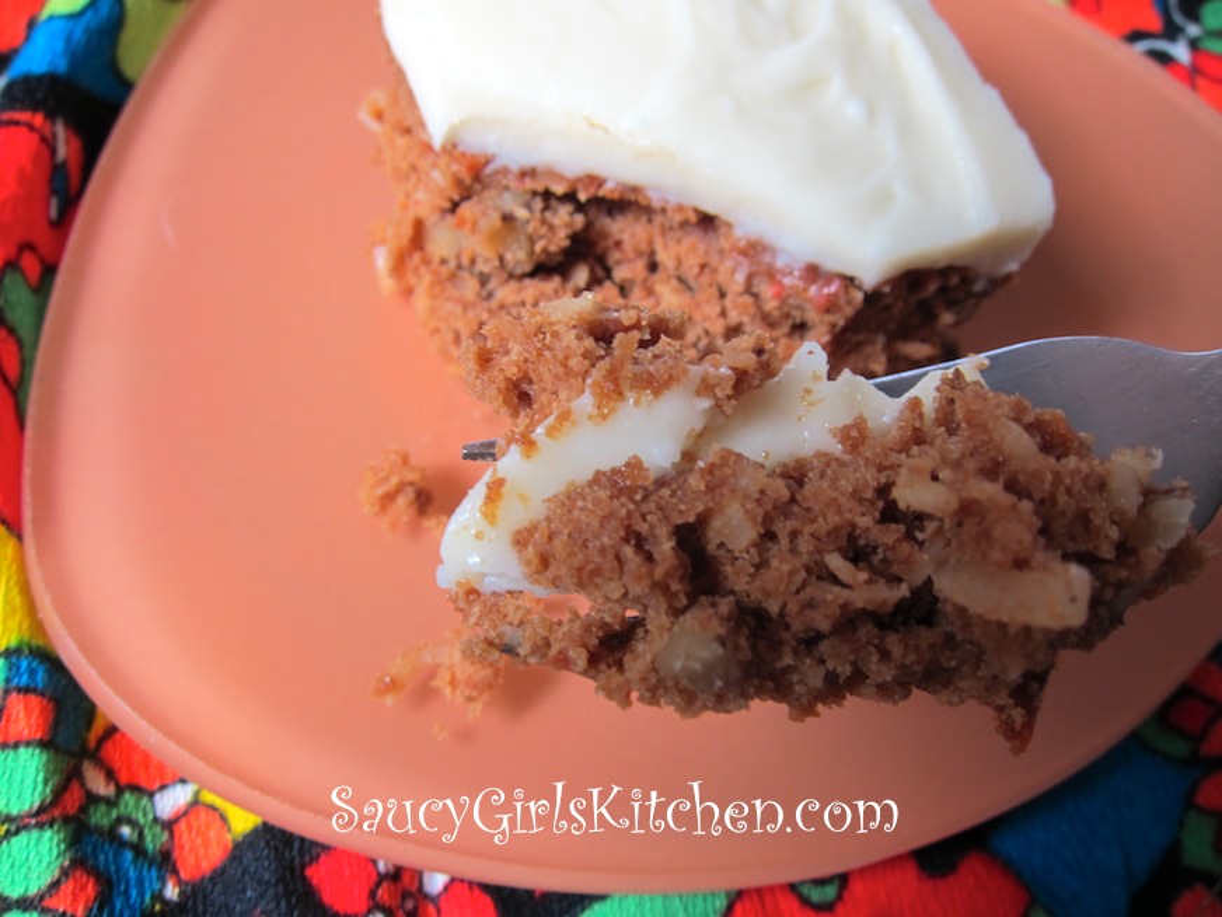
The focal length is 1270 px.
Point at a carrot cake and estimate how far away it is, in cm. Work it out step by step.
Pixel: (792, 527)
Edge pixels: (478, 488), (1190, 572)
Size in pixels = sqrt((1190 - 478)^2 + (572 - 488)^2) = 717 px
Actual size: about 4.9 cm
Depth = focal length * actual size / size in pixels = 1270 * 4.9 / 717 = 8.7 cm
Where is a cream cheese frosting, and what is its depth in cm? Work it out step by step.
Pixel: (656, 445)
Edge pixels: (442, 537), (976, 365)
Size in pixels = sqrt((976 - 442)^2 + (537 - 365)^2) = 561 px
Actual size: about 4.0 cm
Depth = focal length * actual size / size in pixels = 1270 * 4.0 / 561 = 9.1 cm
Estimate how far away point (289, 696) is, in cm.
12.2
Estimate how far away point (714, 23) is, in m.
0.117
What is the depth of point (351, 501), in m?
0.132
